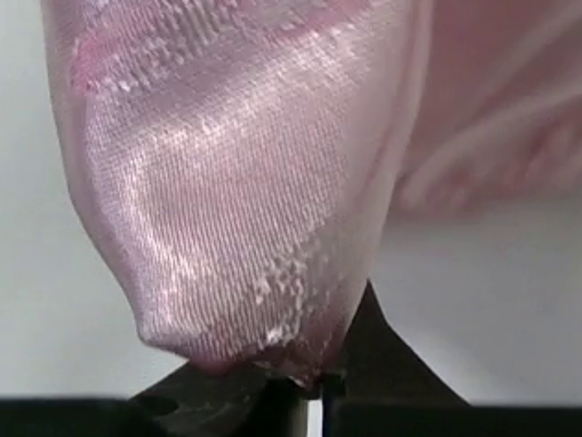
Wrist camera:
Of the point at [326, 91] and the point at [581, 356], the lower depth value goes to the point at [326, 91].
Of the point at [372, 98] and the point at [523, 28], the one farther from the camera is the point at [523, 28].
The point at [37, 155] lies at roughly 29.9 cm from the camera.
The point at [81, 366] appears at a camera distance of 29.3 cm.
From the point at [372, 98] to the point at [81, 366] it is 23.9 cm.
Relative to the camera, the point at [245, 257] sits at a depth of 8.5 cm.
